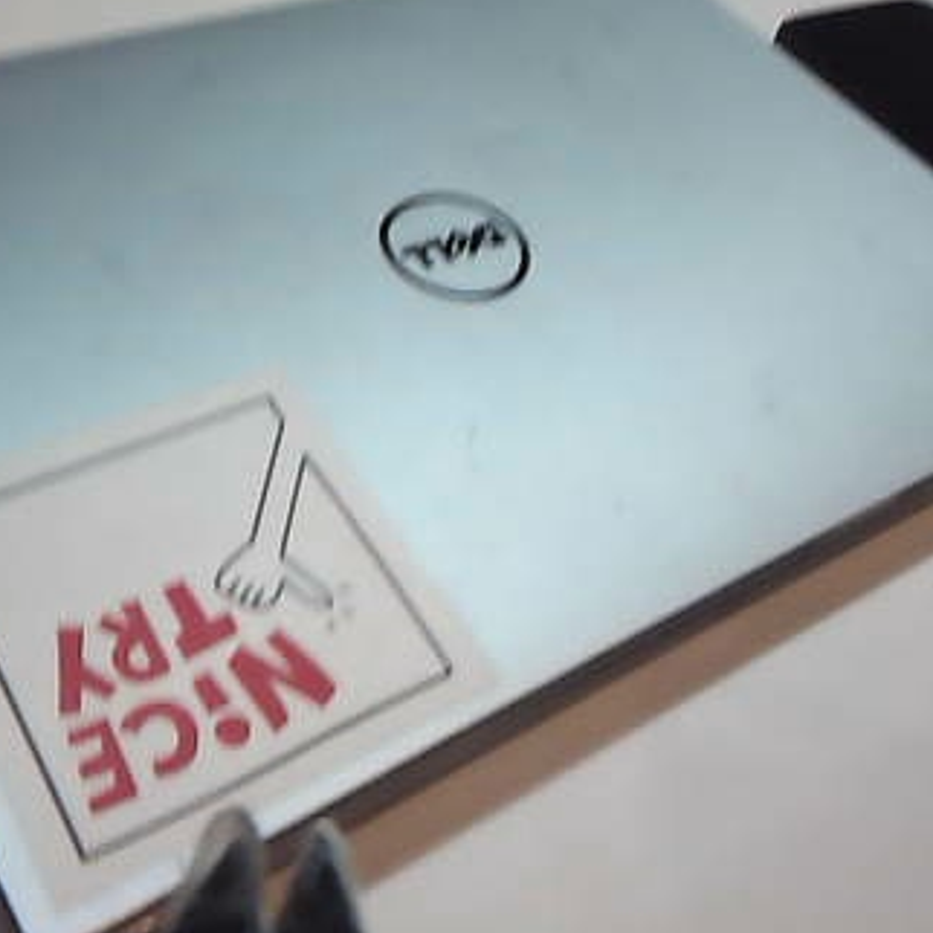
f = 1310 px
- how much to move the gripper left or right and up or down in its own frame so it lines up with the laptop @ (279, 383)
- The alignment correction needed for the laptop @ (279, 383) in the tool frame is 2.1 centimeters left and 7.0 centimeters down.
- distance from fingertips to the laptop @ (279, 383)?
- Distance from the claw tips to the laptop is estimated at 20.8 centimeters.
